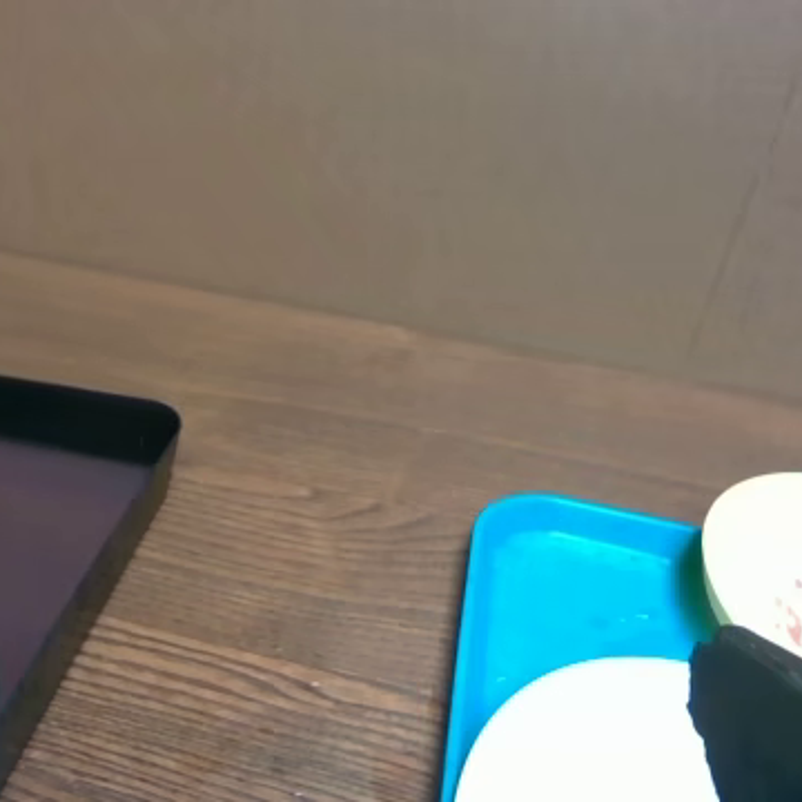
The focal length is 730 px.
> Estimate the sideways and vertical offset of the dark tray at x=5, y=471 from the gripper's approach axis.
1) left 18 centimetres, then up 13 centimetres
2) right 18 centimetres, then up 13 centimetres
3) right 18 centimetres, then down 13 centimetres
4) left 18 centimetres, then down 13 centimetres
4
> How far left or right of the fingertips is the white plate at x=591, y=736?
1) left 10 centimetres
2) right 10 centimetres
2
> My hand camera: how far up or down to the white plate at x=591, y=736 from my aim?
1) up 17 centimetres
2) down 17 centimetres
2
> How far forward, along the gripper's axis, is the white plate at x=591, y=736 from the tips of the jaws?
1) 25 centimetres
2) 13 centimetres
2
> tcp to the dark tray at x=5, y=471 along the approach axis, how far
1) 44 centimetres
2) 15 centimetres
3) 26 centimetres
3
